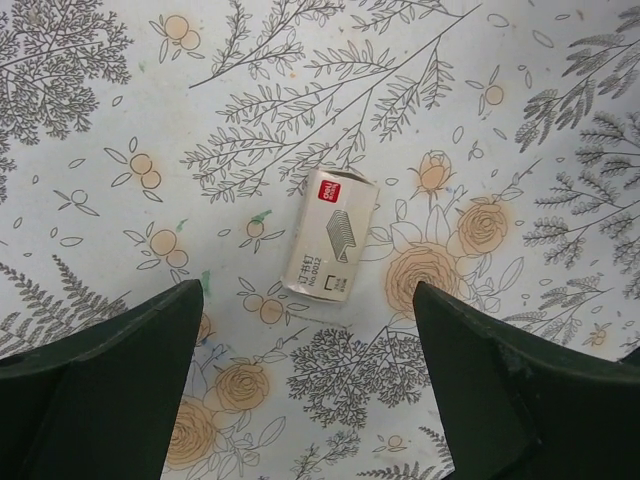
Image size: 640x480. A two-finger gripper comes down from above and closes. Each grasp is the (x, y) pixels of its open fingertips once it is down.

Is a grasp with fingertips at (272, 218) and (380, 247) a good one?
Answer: Yes

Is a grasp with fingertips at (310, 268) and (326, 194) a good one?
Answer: No

